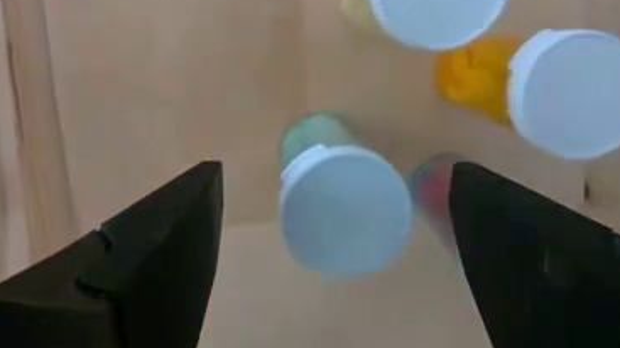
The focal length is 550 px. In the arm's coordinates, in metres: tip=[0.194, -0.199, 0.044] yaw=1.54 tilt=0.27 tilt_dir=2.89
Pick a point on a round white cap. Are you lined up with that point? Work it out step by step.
Round white cap: at (345, 200)
Spot straight below the gripper: (344, 183)
Gap right in the picture ≈ 0.000 m
Gap up in the picture ≈ -0.004 m
Picture right, in the arm's axes = (cos(yaw), sin(yaw)) = (cos(1.54), sin(1.54)) = (0.031, 1.000)
Picture up, in the arm's axes = (-sin(yaw), cos(yaw)) = (-1.000, 0.031)
Move = gap right × picture right + gap up × picture up = 0.000 × (0.031, 1.000) + (-0.004) × (-1.000, 0.031) = (0.004, 0.000) m
Goal = tip + move = (0.194, -0.199) + (0.004, 0.000) = (0.198, -0.199) m
Length of the move = √(0.004² + 0.000²) = 0.004 m
Lined up (within 0.02 m)? 0.004 < 0.02, so yes
